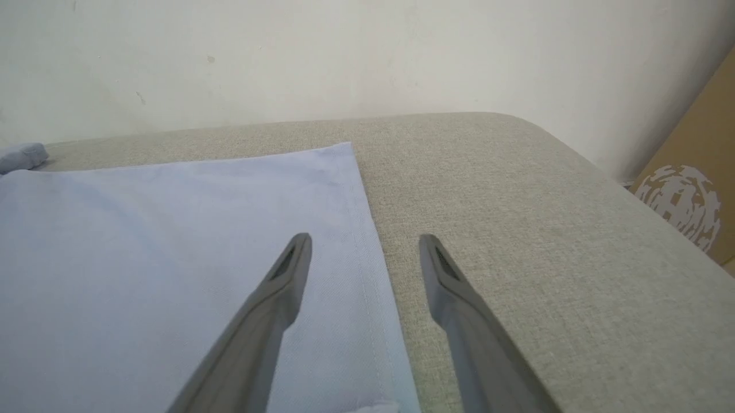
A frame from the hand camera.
What distance is the surface at (257, 313) from the camera at, in cm? Number only.
7.4
What's the camera's distance to the surface at (197, 168), in cm? Number only.
24.4
Along the viewing direction, how far away is the surface at (651, 289), in cm? Number only.
16.5
